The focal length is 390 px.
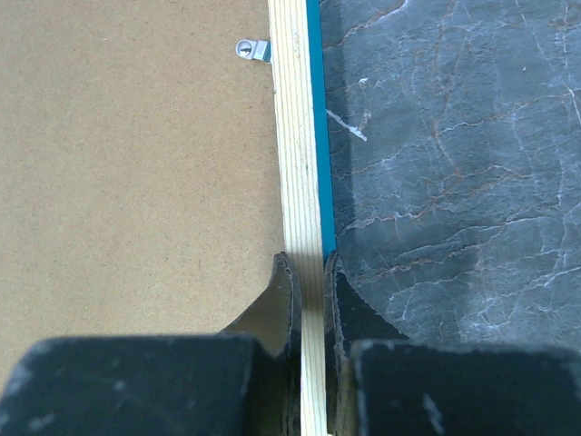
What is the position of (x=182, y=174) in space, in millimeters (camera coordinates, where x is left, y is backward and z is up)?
(46, -173, 18)

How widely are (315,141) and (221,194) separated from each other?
0.161ft

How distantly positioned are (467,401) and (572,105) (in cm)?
14.3

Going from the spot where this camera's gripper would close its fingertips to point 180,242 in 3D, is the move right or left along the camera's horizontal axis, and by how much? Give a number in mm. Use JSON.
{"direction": "left", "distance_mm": 57}

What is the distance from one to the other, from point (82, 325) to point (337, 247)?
5.02 inches

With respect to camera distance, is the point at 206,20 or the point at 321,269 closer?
the point at 321,269

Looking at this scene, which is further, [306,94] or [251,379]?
[306,94]

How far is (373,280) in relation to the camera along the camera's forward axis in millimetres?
154

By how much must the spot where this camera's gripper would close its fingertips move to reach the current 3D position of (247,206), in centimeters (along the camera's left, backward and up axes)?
(2.7, -1.6, 2.2)

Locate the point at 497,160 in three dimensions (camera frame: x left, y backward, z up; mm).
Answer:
(-76, -139, 21)

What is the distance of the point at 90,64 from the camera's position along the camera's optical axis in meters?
0.188

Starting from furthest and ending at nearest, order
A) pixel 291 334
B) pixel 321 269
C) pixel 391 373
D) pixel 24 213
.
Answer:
pixel 24 213, pixel 321 269, pixel 291 334, pixel 391 373

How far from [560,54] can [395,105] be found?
0.060m

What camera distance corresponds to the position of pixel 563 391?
3.0cm

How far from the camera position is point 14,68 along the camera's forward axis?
0.672ft

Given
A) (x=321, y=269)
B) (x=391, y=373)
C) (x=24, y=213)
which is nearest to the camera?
(x=391, y=373)

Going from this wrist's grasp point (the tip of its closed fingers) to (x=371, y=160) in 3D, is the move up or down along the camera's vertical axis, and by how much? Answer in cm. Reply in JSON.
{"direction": "up", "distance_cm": 4.0}

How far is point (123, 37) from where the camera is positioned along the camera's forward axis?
0.180 metres

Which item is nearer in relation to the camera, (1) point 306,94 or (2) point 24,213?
(1) point 306,94

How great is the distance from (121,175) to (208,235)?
0.165ft

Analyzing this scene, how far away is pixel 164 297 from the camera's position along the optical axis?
17.8 cm

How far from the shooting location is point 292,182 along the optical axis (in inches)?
5.64

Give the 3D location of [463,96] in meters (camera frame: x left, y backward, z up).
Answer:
(-0.065, -0.143, 0.046)

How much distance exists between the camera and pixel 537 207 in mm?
134

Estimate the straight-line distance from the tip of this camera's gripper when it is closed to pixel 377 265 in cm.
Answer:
2.5

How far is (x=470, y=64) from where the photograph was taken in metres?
0.142

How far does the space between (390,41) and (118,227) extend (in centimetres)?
14.2
